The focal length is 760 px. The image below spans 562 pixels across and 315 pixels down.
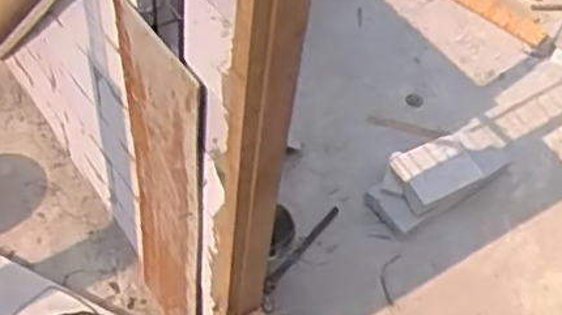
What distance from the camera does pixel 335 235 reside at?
243.8 cm

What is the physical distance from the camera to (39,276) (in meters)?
2.181

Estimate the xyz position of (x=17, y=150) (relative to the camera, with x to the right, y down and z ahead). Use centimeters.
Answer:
(-82.5, -2.1, 239.0)

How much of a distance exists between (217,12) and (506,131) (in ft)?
6.108

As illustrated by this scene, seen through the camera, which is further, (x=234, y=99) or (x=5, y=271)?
(x=5, y=271)

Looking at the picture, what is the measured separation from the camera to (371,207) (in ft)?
8.141

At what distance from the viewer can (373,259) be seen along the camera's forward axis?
94.91 inches

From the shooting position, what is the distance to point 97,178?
225.6cm

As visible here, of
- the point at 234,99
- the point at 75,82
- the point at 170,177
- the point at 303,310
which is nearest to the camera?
the point at 234,99

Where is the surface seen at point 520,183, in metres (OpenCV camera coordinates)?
(0.821, 0.089, 2.616)

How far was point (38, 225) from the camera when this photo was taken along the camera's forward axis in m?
2.287

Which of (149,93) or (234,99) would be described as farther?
(149,93)

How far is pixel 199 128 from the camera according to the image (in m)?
1.409

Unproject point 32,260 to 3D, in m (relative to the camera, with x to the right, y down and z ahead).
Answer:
(-0.730, 0.302, 2.249)

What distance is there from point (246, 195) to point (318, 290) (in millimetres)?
1044

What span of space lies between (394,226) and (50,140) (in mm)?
1129

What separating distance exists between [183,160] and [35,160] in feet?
3.430

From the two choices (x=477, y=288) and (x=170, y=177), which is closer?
(x=170, y=177)

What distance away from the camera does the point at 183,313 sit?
6.877ft

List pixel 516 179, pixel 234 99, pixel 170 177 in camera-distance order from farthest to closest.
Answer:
1. pixel 516 179
2. pixel 170 177
3. pixel 234 99

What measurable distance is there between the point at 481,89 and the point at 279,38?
1882mm

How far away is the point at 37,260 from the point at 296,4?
1.475 meters

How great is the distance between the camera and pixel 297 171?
8.514ft
